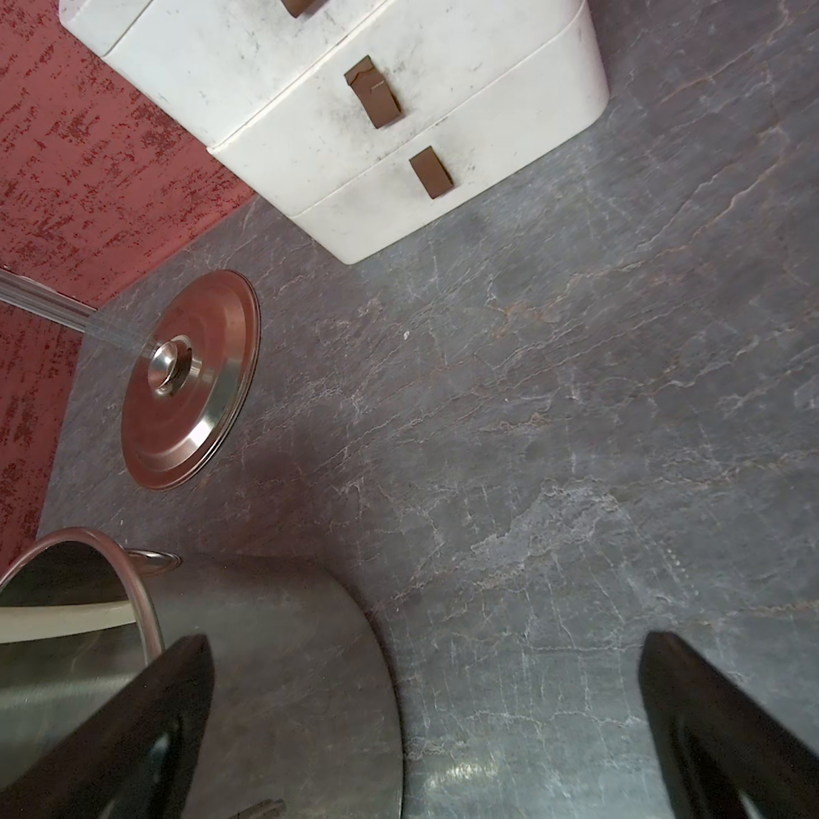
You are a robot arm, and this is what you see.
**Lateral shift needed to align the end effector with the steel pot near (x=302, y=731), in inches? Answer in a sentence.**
The arm's lateral step to align the jaws with the steel pot near (x=302, y=731) is 2.3 inches left.

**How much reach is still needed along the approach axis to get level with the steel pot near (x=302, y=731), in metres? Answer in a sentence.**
Looking down the gripper's axis, the fingertips are behind the steel pot near (x=302, y=731) by 0.067 metres.

